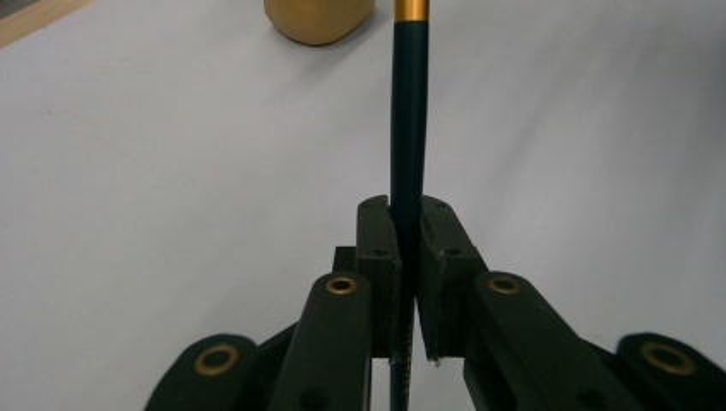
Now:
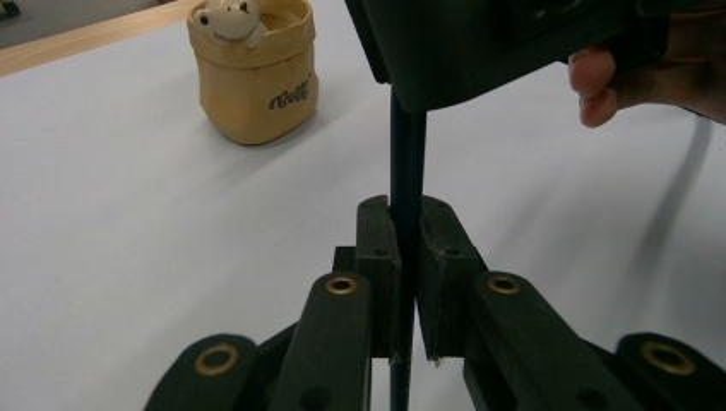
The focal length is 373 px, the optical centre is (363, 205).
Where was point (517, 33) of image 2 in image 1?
moved
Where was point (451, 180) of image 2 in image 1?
[522, 52]
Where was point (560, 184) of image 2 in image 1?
[631, 41]
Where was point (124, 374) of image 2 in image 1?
[273, 241]
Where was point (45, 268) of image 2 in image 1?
[168, 170]
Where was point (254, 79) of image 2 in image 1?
out of view
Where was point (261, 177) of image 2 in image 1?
[339, 71]
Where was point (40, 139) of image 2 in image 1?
[115, 67]
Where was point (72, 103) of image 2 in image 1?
[132, 32]
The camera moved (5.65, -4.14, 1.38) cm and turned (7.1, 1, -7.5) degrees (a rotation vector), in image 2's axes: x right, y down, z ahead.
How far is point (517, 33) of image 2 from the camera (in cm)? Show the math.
Same point in image 1: it moved, so can't triangulate
Depth ≈ 5.9 cm
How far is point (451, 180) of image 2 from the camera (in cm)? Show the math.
Same point in image 1: (522, 52)
Lens distortion: small
With the camera's turn undone = (522, 52) rotated by (-7.1, -1, 7.5) degrees = (523, 125)
Shift in x = 523 − 451 = 72 px
Pixels from centre = 523 − 363 = 160 px
Depth = (focal length × move right − pixels from centre × move ahead) / shift = (373 × 5.65 − 160 × 1.38) / 72 = (2107.45 − 220.8) / 72 = 1886.65 / 72 = 26.2 cm
